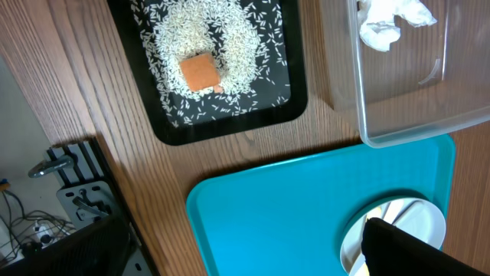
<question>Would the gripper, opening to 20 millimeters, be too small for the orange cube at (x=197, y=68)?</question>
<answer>Yes.</answer>
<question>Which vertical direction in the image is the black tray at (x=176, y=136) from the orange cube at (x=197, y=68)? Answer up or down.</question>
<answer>Down.</answer>
